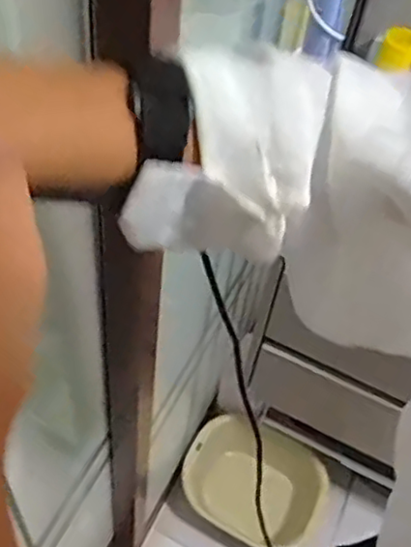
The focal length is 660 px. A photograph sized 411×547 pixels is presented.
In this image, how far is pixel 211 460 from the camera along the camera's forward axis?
4.644 ft

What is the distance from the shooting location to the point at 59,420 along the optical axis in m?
1.378

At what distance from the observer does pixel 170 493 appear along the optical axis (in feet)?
4.776

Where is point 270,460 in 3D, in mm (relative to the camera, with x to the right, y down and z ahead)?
(139, 402, 1485)

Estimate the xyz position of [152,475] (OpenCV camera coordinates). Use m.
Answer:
(-0.113, 0.419, 1.427)

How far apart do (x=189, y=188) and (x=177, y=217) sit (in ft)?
0.056

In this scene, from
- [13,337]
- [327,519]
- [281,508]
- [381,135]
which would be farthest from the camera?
[281,508]

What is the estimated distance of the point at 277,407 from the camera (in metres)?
1.308

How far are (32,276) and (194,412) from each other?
4.271 feet

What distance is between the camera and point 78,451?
139.1 cm

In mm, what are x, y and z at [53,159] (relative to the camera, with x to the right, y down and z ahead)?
(-62, -46, 265)

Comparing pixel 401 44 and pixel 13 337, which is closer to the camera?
pixel 13 337

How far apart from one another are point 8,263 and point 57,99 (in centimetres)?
9.5

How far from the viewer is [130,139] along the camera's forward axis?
261mm

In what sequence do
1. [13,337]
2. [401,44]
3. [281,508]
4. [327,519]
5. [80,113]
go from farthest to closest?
[281,508] → [327,519] → [401,44] → [80,113] → [13,337]

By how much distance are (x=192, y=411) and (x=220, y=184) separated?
1.231 meters

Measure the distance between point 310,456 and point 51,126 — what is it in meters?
1.270

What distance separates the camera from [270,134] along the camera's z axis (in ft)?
0.884

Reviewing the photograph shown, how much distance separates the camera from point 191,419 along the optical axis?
4.771 ft

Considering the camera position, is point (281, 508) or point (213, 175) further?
point (281, 508)

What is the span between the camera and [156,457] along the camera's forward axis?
1.423 metres

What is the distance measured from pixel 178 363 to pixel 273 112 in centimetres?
120.8

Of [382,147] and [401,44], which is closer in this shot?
[382,147]
